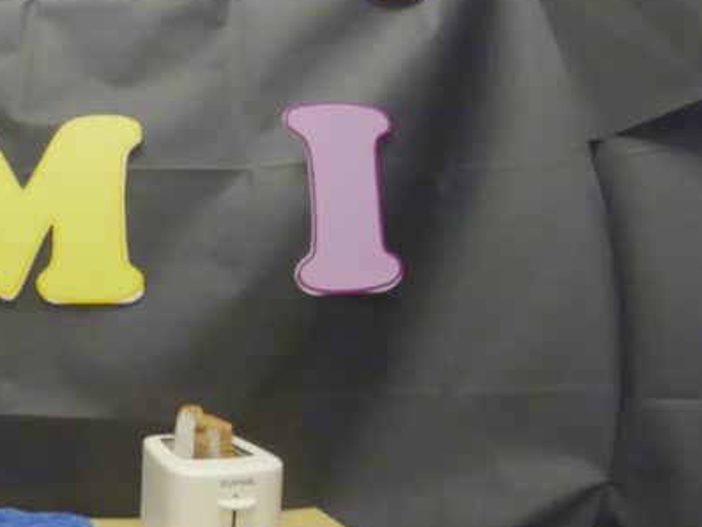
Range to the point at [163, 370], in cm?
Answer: 72.7 cm
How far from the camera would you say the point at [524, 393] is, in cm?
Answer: 84.3 cm
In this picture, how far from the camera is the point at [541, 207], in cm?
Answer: 89.9 cm
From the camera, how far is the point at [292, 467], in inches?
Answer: 29.9 in
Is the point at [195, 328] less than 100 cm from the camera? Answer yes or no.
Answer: yes
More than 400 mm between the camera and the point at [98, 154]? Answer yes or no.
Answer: yes
